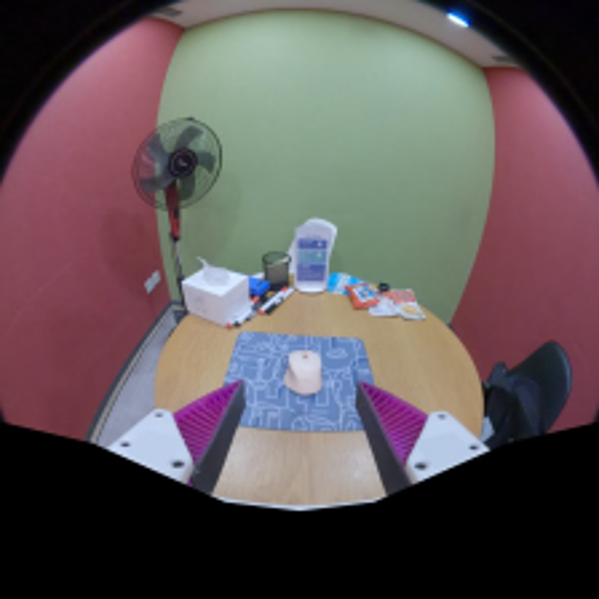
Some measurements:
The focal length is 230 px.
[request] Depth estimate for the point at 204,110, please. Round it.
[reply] 99 centimeters.
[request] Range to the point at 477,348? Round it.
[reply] 136 centimeters.
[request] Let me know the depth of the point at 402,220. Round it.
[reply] 136 centimeters.
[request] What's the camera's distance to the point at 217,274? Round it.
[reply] 55 centimeters.
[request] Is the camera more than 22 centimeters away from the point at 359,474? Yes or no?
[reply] Yes.
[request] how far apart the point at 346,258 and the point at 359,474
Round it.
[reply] 137 centimeters.
